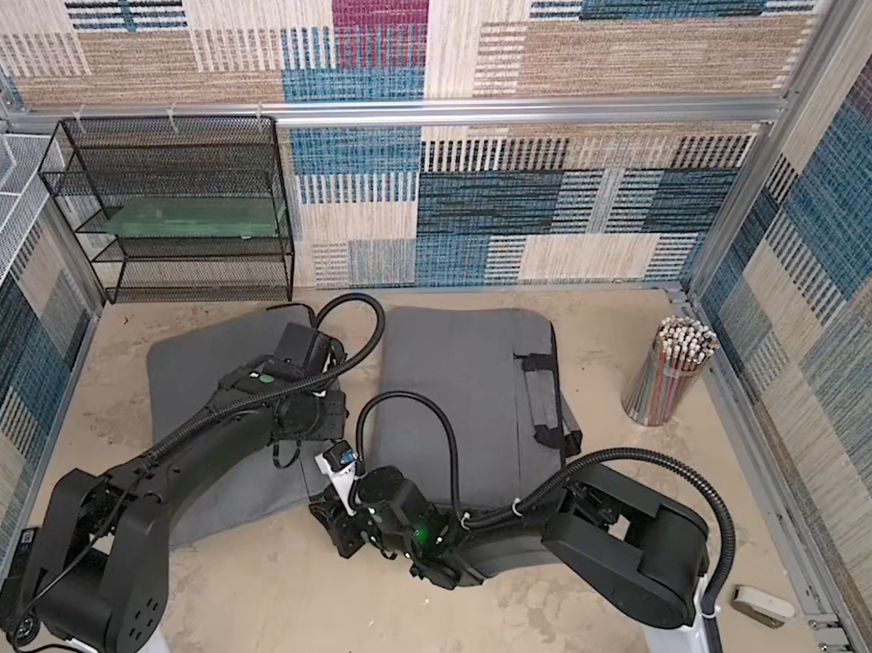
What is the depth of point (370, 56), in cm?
90.6
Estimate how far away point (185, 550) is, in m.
0.91
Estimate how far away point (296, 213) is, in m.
1.13
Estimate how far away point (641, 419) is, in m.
1.03
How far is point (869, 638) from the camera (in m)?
0.86
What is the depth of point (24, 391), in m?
1.02
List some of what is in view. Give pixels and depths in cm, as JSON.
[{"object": "green tray on shelf", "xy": [198, 219], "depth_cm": 95.1}, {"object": "black wire mesh shelf", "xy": [168, 208], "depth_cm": 99.6}, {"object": "white eraser block", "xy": [768, 609], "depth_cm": 81.5}, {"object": "cup of pencils", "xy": [681, 347], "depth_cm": 90.0}]
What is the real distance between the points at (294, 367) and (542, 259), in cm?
69.9
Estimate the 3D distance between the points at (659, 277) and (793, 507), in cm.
49.1
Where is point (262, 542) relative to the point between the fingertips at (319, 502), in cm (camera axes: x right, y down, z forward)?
-8.2, 5.6, -0.8
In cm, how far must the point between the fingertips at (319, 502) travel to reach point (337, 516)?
10.5
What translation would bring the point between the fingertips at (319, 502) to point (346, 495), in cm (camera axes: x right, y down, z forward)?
4.5, -3.6, -10.8
